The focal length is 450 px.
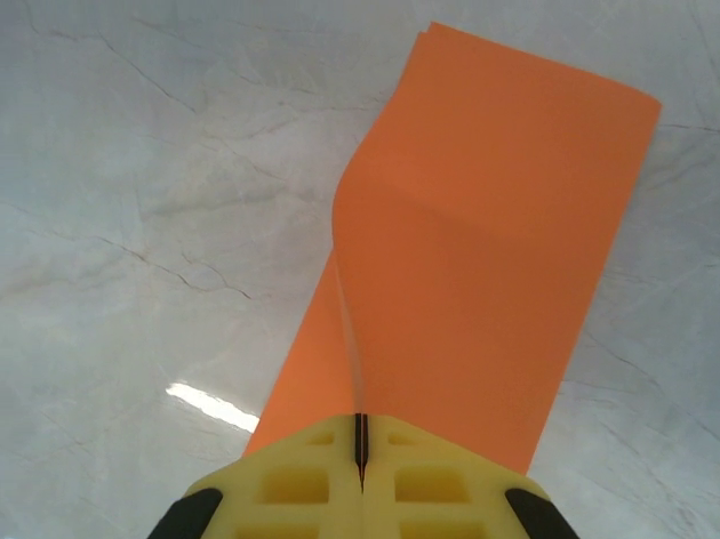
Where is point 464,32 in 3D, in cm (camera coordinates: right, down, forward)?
(4.2, -9.5, 17.9)

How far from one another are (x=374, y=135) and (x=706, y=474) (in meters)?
0.174

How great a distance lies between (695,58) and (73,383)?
11.13 inches

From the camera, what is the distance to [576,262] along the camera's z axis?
165 mm

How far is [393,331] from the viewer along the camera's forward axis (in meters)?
0.169

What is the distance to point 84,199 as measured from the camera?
198 millimetres

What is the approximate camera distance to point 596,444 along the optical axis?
16.5 centimetres

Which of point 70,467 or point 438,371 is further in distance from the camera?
point 70,467

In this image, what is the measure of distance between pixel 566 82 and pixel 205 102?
0.147 metres

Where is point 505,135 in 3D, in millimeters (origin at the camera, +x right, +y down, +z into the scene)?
(55, -51, 171)

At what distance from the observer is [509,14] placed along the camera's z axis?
17.7 centimetres

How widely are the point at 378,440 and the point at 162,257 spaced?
0.485 ft

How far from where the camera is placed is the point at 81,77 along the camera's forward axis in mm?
201

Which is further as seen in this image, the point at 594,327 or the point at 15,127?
the point at 15,127

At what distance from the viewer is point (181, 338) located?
18.9 centimetres

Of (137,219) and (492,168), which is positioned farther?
(137,219)

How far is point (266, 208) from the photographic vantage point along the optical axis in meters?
0.186

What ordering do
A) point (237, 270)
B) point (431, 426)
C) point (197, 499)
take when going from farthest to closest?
1. point (237, 270)
2. point (431, 426)
3. point (197, 499)

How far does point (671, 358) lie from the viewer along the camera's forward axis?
0.163 meters

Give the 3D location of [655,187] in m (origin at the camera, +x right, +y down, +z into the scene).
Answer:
(0.110, -0.030, 0.167)

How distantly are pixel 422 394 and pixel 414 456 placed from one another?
0.096m

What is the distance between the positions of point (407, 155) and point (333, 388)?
0.095m

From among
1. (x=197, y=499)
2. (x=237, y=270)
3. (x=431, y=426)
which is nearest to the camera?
(x=197, y=499)
